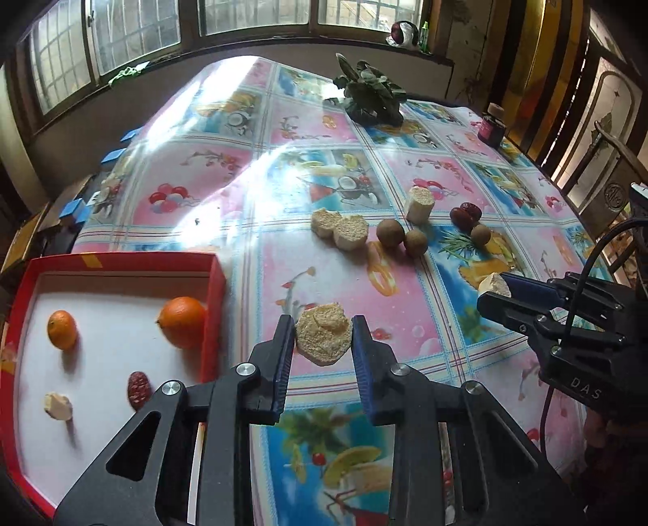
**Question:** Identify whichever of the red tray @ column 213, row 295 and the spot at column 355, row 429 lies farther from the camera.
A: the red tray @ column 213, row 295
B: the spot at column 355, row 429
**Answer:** A: the red tray @ column 213, row 295

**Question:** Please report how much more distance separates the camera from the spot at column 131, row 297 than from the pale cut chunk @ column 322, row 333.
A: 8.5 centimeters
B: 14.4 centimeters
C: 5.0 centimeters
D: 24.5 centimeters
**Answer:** C: 5.0 centimeters

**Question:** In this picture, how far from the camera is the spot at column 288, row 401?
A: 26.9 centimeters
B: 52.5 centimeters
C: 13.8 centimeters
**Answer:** C: 13.8 centimeters

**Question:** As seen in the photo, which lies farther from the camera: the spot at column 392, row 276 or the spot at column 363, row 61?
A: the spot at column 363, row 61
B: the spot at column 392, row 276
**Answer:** A: the spot at column 363, row 61

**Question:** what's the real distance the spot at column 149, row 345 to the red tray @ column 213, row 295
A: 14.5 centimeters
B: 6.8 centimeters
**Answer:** B: 6.8 centimeters

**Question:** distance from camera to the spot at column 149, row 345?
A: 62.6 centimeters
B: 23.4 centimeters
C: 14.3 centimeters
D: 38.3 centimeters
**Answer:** C: 14.3 centimeters

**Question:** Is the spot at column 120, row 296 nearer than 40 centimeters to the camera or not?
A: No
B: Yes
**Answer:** B: Yes

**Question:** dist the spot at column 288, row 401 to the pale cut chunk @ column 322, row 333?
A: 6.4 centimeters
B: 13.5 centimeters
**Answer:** A: 6.4 centimeters

